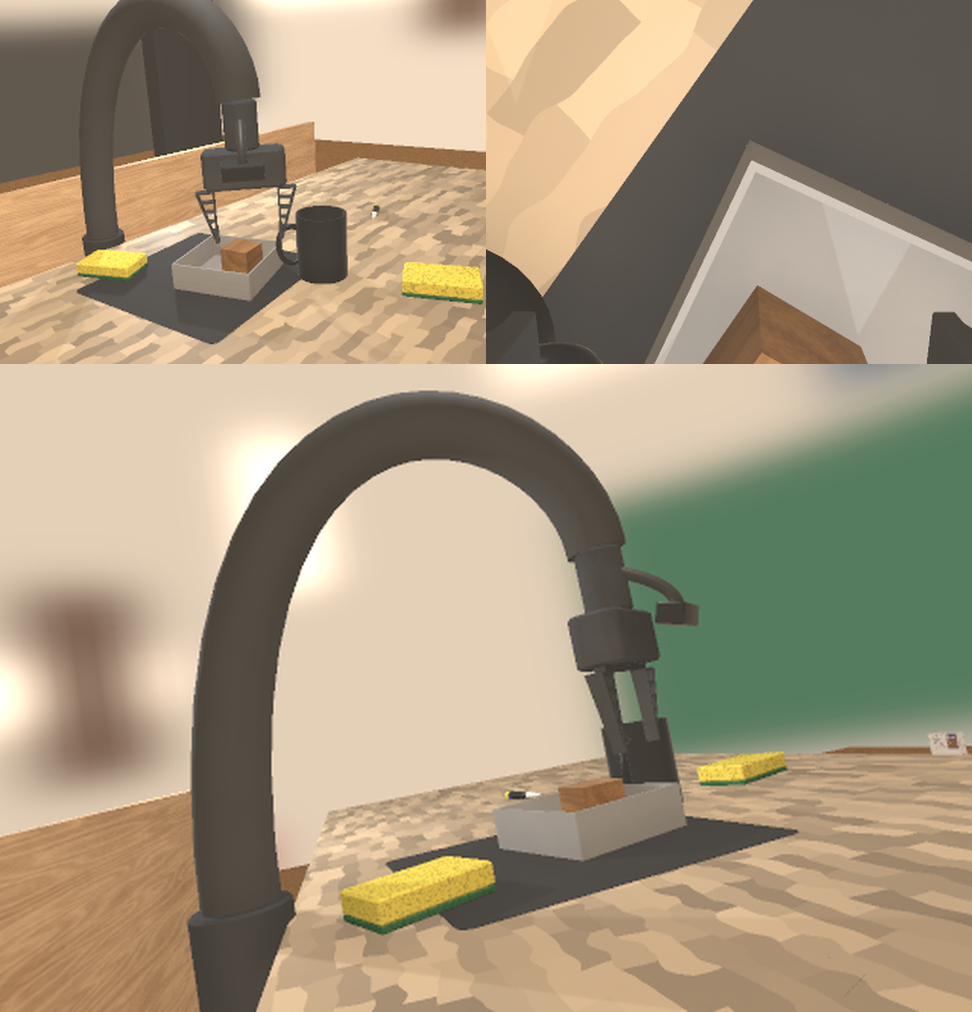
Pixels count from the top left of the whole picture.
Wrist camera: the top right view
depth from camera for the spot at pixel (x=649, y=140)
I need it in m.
approximately 0.21 m

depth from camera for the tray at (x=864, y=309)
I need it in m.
approximately 0.22 m

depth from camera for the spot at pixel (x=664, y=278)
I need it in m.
approximately 0.22 m

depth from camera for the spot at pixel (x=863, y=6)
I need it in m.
approximately 0.20 m

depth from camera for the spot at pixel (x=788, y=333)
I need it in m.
approximately 0.19 m

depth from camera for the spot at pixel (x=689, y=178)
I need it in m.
approximately 0.21 m

